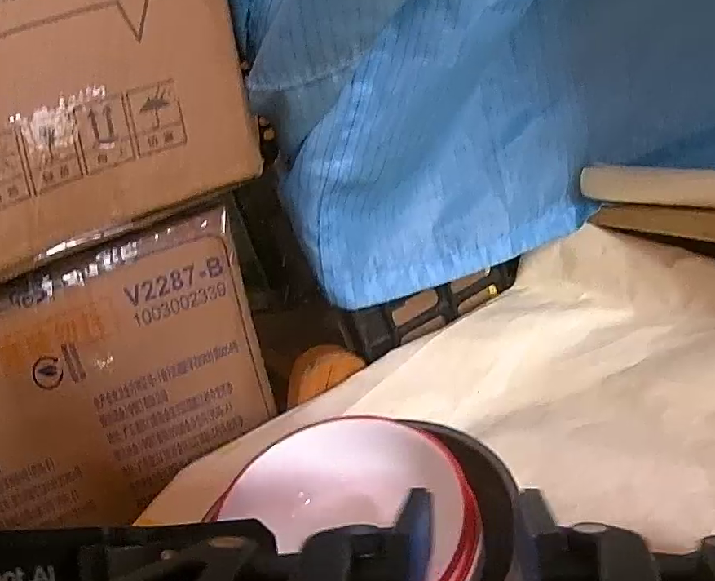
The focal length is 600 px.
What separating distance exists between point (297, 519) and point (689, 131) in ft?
0.926

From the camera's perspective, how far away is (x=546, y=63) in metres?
0.306

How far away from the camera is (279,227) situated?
0.339m

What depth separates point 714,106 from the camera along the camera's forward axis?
27.7cm

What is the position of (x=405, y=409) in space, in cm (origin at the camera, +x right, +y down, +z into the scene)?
(2.4, 5.9, 29.8)

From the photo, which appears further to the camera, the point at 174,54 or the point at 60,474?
the point at 60,474

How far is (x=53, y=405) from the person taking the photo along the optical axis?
0.904 feet

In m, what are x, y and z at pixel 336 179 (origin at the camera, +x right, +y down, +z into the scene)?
(-0.011, -0.054, 0.294)

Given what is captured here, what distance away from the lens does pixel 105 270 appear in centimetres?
28.1

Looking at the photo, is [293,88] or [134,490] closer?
[293,88]

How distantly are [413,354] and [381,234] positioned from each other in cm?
6.7

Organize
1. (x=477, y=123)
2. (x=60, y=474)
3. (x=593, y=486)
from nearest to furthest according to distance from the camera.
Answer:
1. (x=593, y=486)
2. (x=60, y=474)
3. (x=477, y=123)

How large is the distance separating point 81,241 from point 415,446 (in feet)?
0.541

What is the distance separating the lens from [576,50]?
11.85 inches

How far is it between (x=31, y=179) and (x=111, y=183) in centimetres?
3.6

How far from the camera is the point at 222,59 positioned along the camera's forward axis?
0.251 metres

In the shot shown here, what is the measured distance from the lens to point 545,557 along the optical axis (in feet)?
0.293

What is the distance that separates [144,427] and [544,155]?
0.265m

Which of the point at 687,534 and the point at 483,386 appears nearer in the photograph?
the point at 687,534

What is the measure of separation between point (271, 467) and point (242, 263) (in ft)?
0.538

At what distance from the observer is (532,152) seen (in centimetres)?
32.9

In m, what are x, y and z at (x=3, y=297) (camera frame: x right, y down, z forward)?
(-0.173, -0.002, 0.258)

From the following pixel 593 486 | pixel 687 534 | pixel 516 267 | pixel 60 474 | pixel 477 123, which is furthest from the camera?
pixel 516 267
